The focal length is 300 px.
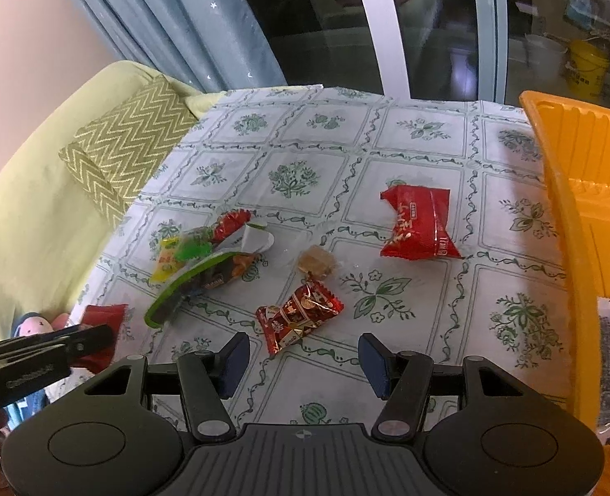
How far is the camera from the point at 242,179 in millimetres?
299

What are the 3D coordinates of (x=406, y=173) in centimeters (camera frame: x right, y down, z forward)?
(8.4, -6.2, 24.2)

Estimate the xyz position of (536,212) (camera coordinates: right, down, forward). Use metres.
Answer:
(0.176, -0.030, 0.185)

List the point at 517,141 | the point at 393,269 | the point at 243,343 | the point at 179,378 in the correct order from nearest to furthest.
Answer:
the point at 179,378 < the point at 243,343 < the point at 393,269 < the point at 517,141

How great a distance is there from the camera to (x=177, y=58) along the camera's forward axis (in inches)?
35.27

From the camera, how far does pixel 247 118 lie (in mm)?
369

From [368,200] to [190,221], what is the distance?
0.168m

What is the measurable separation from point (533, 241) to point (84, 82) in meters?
1.392

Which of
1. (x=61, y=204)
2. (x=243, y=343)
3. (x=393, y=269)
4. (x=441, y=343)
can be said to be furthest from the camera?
(x=61, y=204)

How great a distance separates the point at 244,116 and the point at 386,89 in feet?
2.486

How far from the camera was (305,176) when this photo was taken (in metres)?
0.271

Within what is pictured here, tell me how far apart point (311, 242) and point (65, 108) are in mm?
1042

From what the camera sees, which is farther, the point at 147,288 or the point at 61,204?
the point at 61,204

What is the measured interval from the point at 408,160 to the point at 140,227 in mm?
283

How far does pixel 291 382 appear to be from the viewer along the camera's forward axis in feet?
0.578

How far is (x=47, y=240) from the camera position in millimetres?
705

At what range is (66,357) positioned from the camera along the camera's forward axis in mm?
140

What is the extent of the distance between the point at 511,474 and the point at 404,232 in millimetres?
157

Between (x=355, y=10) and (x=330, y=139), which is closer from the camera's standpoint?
(x=330, y=139)

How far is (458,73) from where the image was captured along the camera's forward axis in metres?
0.811

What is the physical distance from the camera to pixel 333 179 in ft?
0.852

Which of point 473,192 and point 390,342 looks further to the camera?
point 473,192

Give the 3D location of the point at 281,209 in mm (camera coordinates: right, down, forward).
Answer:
(-20, -32, 256)
